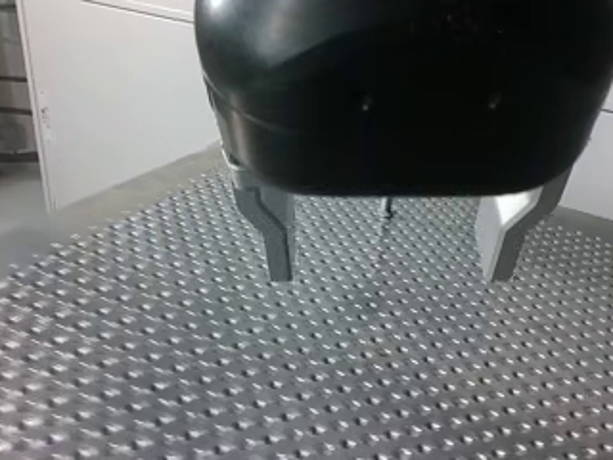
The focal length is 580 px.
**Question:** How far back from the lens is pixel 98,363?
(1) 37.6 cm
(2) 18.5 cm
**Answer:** (1)

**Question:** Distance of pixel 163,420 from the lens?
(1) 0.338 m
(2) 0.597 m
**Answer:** (1)

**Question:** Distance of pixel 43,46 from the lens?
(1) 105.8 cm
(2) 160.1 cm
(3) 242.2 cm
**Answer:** (2)

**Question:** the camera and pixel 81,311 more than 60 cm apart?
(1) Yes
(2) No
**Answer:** (2)

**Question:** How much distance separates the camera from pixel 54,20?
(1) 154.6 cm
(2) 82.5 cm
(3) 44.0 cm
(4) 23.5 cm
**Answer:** (1)

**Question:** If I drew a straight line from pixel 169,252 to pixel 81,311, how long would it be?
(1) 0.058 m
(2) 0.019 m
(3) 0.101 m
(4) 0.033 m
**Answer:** (3)

